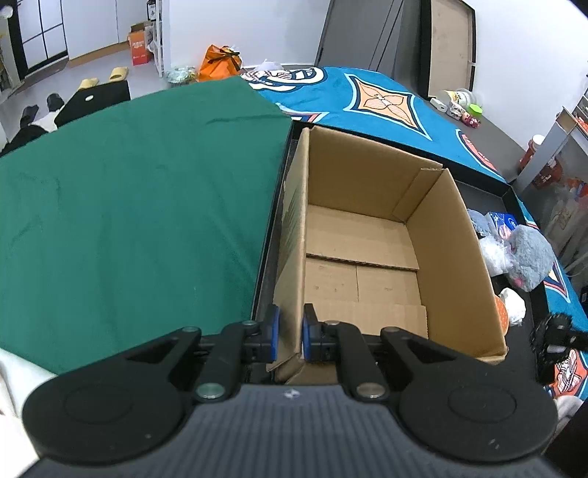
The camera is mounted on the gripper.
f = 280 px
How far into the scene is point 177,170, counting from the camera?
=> I'd estimate 31.5 cm.
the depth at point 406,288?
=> Roughly 24.6 cm from the viewpoint.
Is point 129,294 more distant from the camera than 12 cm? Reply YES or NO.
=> YES
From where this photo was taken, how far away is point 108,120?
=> Point 108,120 sits about 35.5 cm away.
